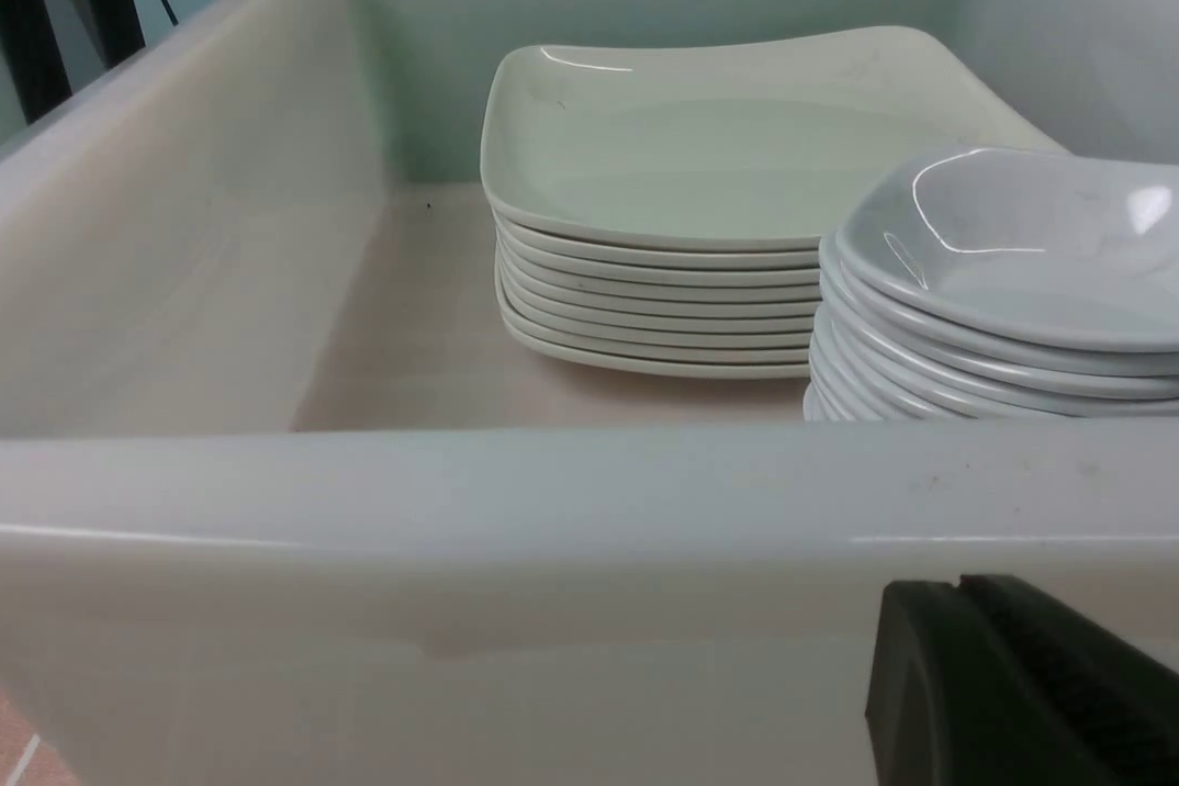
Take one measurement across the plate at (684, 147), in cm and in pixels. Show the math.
Actual size ≈ 25.0 cm
Opposite edges: (481, 158), (1034, 127)
Size in pixels = √((1034 - 481)² + (158 - 127)²) = 554 px
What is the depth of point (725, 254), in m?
0.366
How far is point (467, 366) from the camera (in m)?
0.446
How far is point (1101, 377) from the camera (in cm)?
23.8
